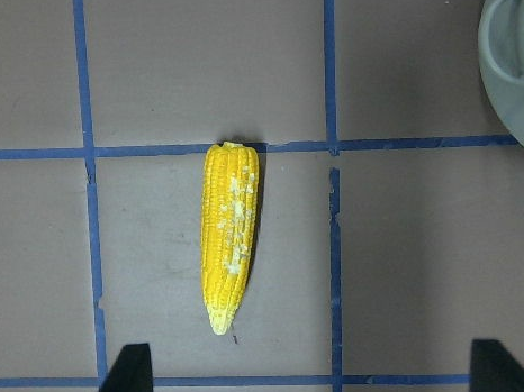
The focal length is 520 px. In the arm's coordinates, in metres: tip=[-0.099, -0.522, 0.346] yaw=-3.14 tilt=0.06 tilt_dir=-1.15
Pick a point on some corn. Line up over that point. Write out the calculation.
Corn: pixel (232, 164)
Where the gripper would land: (291, 205)
Error right in the image ≈ -0.053 m
Error up in the image ≈ 0.043 m
Image right, in the arm's axes = (cos(yaw), sin(yaw)) = (cos(-3.14), sin(-3.14)) = (-1.000, -0.002)
Image up, in the arm's axes = (-sin(yaw), cos(yaw)) = (0.002, -1.000)
Move = error right × image right + error up × image up = -0.053 × (-1.000, -0.002) + 0.043 × (0.002, -1.000) = (0.053, -0.043) m
New position = tip + move = (-0.099, -0.522) + (0.053, -0.043) = (-0.046, -0.565) m
Distance to move = √(0.053² + (-0.043)²) = 0.068 m
Lined up already (within 0.02 m)? 0.068 ≥ 0.02, so no
